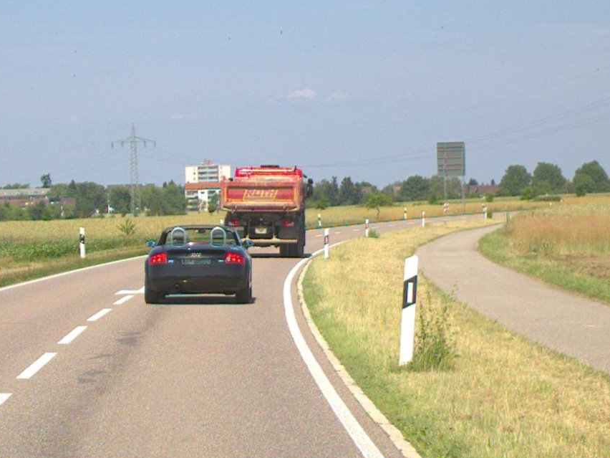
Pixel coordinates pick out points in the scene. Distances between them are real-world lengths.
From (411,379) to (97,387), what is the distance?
270cm

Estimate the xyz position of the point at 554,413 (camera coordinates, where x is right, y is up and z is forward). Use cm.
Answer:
(184, -136, 1820)

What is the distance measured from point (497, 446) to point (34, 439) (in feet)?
10.5

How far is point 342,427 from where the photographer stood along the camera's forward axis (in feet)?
57.4

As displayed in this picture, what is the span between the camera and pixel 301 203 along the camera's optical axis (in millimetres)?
78347

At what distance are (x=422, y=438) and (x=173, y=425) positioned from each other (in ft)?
6.08

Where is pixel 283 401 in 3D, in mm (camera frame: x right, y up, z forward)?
(-170, -1376, 19761)

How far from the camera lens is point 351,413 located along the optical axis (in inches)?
737

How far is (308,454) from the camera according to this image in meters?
15.4

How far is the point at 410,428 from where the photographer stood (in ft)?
57.9

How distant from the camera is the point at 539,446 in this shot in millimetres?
14937

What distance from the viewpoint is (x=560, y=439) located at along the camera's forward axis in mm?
15507

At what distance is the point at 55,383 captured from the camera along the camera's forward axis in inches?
851

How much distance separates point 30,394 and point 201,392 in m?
1.48

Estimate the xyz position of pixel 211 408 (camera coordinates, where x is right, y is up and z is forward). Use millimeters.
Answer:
(-725, -1378, 18967)

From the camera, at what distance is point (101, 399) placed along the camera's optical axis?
19.8 m

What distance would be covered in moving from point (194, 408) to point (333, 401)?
1.51 meters

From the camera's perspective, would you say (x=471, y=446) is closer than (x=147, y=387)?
Yes

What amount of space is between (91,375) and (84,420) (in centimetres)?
505
